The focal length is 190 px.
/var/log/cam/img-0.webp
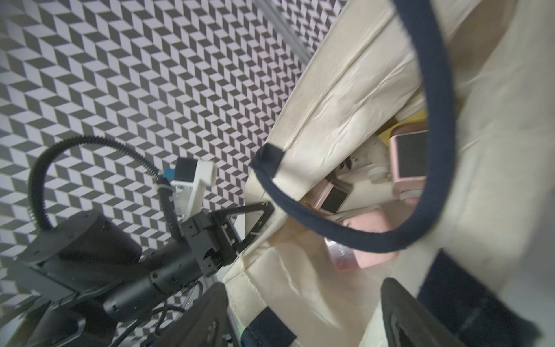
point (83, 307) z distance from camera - 18.5 cm
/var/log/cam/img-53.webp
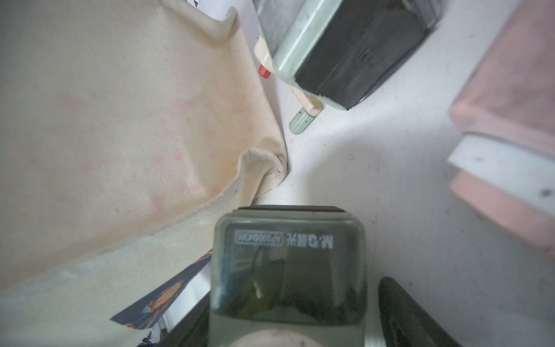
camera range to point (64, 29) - 10.6 cm
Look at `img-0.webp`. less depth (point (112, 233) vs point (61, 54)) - point (112, 233)
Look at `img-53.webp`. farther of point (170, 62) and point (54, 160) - point (170, 62)
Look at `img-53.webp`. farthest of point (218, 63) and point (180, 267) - point (218, 63)
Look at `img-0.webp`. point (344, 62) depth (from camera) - 16.6 cm
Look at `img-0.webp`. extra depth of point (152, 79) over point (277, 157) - 25.7 cm
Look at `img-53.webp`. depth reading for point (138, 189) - 11.0 cm
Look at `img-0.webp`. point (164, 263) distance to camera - 20.5 cm
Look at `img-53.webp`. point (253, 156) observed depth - 13.3 cm
